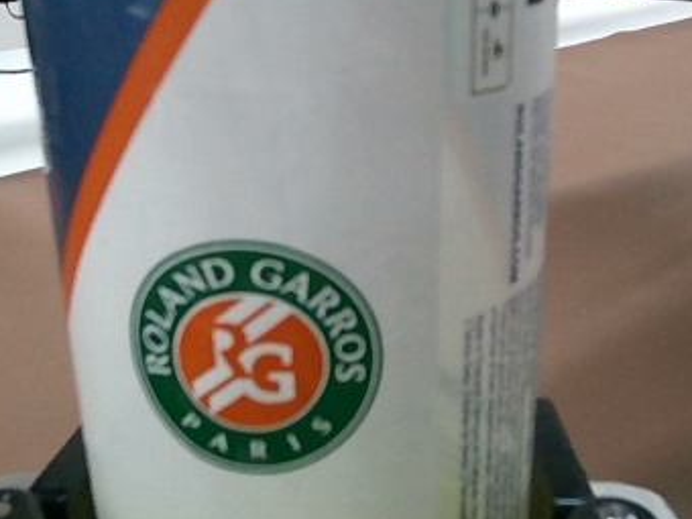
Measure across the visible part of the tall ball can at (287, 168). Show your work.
Real span ≈ 6.0 cm
Edges: (49, 168), (546, 168)
Span in the image = 546 - 49 = 497 px
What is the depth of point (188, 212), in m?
0.09
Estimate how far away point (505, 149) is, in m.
0.09
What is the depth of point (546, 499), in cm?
11.8
